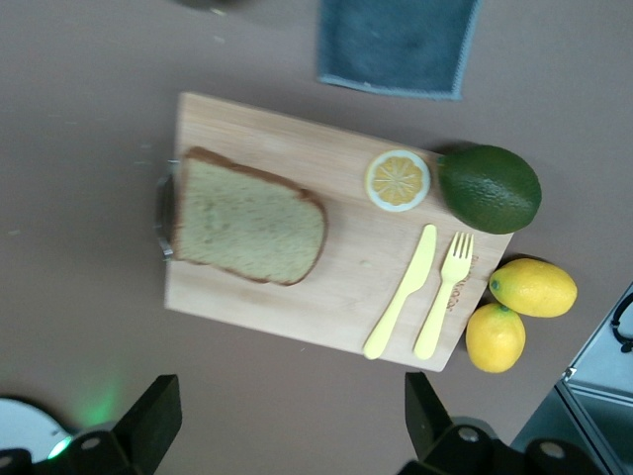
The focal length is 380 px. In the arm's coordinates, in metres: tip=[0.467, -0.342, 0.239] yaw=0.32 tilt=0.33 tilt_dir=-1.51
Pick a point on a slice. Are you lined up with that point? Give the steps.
Slice: pixel (247, 222)
Going straight down, the gripper lands at: (323, 206)
Gap right in the image ≈ -0.073 m
Gap up in the image ≈ -0.016 m
Image right, in the arm's axes = (cos(yaw), sin(yaw)) = (cos(0.32), sin(0.32)) = (0.949, 0.315)
Image up, in the arm's axes = (-sin(yaw), cos(yaw)) = (-0.315, 0.949)
Move = gap right · image right + gap up · image up = -0.073 · (0.949, 0.315) + (-0.016) · (-0.315, 0.949) = (-0.064, -0.038) m
New position = tip + move = (0.467, -0.342) + (-0.064, -0.038) = (0.403, -0.380) m
Distance to move = √((-0.064)² + (-0.038)²) = 0.074 m
Lined up (within 0.02 m)? 0.074 ≥ 0.02, so no
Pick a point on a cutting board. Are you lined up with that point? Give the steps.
Cutting board: pixel (332, 309)
Going straight down, the gripper lands at: (323, 206)
Gap right in the image ≈ 0.008 m
Gap up in the image ≈ -0.124 m
Image right, in the arm's axes = (cos(yaw), sin(yaw)) = (cos(0.32), sin(0.32)) = (0.949, 0.315)
Image up, in the arm's axes = (-sin(yaw), cos(yaw)) = (-0.315, 0.949)
Move = gap right · image right + gap up · image up = 0.008 · (0.949, 0.315) + (-0.124) · (-0.315, 0.949) = (0.047, -0.115) m
New position = tip + move = (0.467, -0.342) + (0.047, -0.115) = (0.514, -0.457) m
Distance to move = √(0.047² + (-0.115)²) = 0.124 m
Lined up (within 0.02 m)? 0.124 ≥ 0.02, so no
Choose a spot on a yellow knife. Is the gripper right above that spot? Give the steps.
Yellow knife: pixel (416, 274)
Going straight down, the gripper lands at: (323, 206)
Gap right in the image ≈ 0.094 m
Gap up in the image ≈ -0.076 m
Image right, in the arm's axes = (cos(yaw), sin(yaw)) = (cos(0.32), sin(0.32)) = (0.949, 0.315)
Image up, in the arm's axes = (-sin(yaw), cos(yaw)) = (-0.315, 0.949)
Move = gap right · image right + gap up · image up = 0.094 · (0.949, 0.315) + (-0.076) · (-0.315, 0.949) = (0.113, -0.043) m
New position = tip + move = (0.467, -0.342) + (0.113, -0.043) = (0.580, -0.385) m
Distance to move = √(0.113² + (-0.043)²) = 0.121 m
Lined up (within 0.02 m)? 0.121 ≥ 0.02, so no
